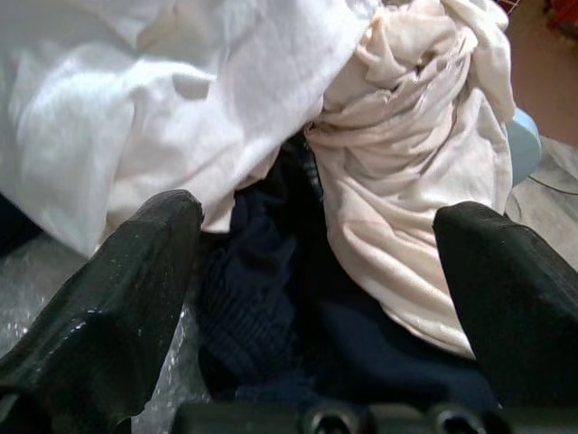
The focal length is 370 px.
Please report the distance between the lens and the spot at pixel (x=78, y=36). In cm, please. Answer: 14 centimeters
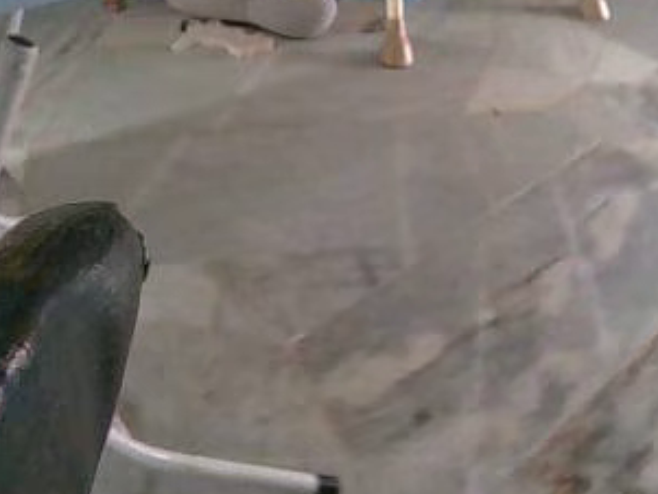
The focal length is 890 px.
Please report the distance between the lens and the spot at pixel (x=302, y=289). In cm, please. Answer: 124 centimeters
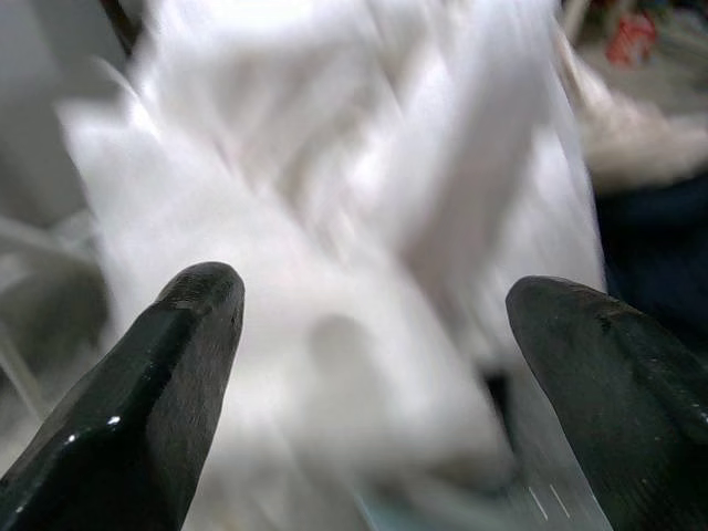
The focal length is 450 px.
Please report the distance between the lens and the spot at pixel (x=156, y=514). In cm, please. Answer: 6 centimeters
